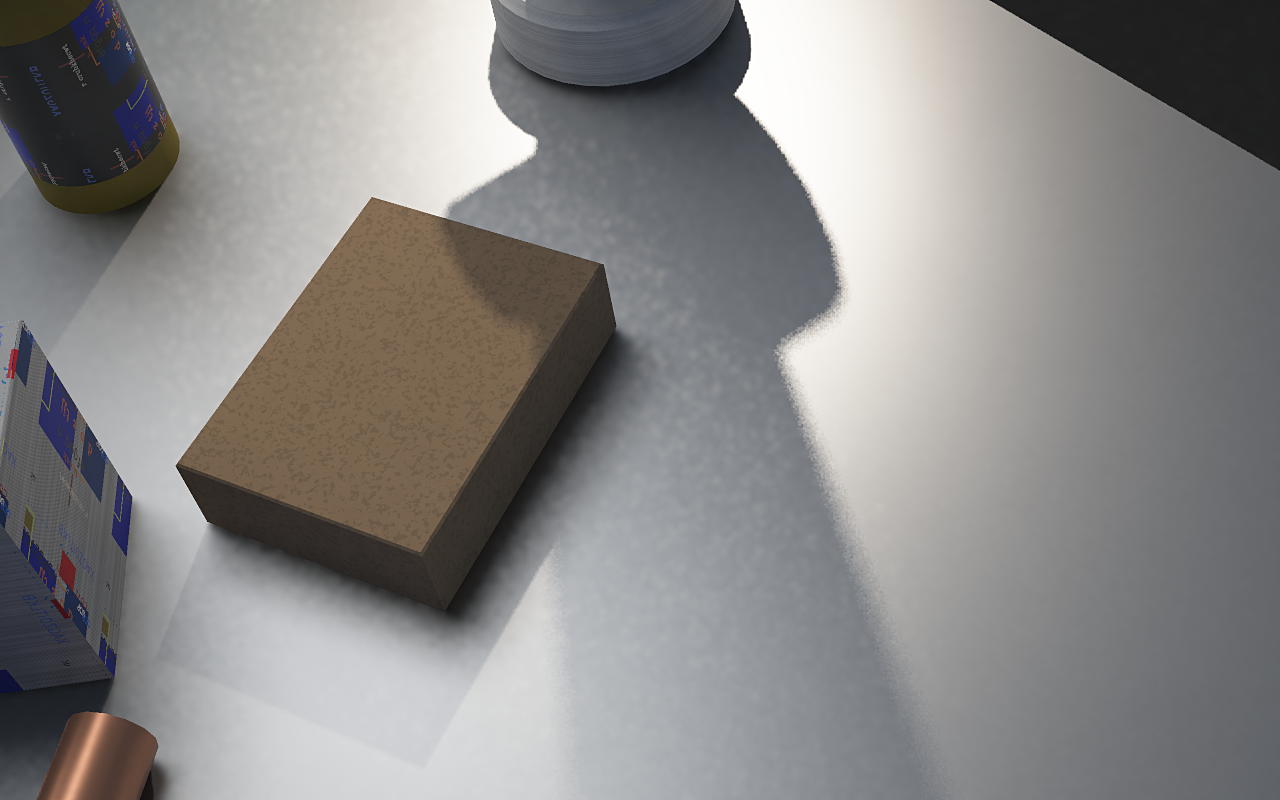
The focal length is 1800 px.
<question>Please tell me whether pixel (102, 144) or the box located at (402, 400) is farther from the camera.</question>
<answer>Pixel (102, 144)</answer>
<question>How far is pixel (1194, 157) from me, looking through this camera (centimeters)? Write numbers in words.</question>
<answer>Sixty-three centimetres</answer>
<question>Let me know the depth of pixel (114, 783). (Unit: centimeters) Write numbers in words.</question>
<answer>Fifty-one centimetres</answer>
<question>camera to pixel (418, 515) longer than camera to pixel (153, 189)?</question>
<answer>No</answer>
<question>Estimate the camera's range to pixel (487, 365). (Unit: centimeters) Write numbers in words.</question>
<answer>Fifty-six centimetres</answer>
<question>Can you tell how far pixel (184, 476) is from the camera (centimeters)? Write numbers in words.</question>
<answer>Fifty-six centimetres</answer>
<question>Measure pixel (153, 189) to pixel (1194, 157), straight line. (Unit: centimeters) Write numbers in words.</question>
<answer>Thirty-eight centimetres</answer>
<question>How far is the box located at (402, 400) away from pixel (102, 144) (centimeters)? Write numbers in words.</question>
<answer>Eighteen centimetres</answer>
